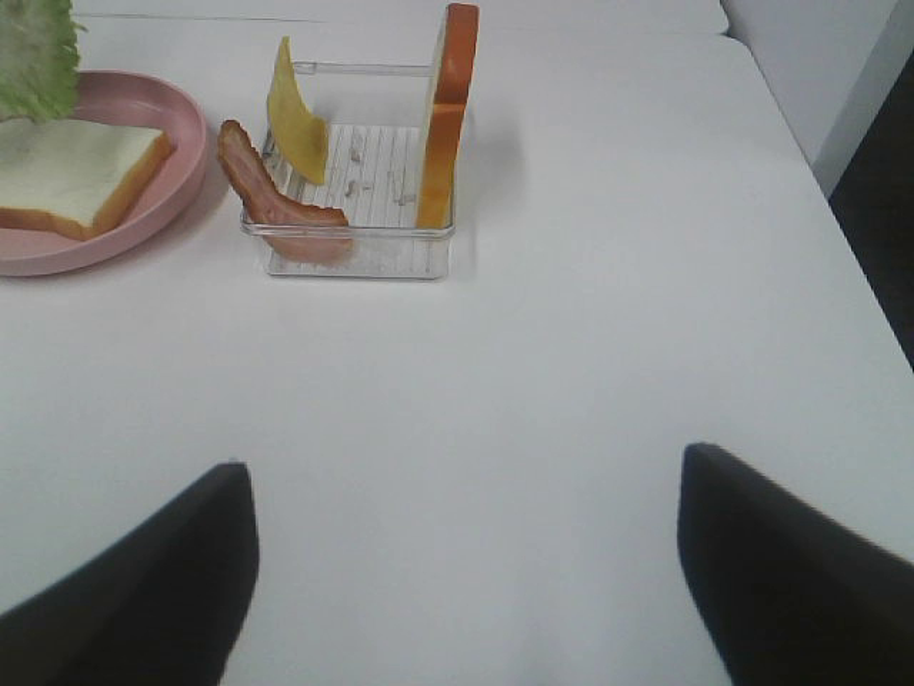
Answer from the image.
Question: Tell me the gap between the fingertips and the cheese slice near (454, 50). Use cm. No need to be exact. Answer in a sentence.
Answer: The gap is 35 centimetres.

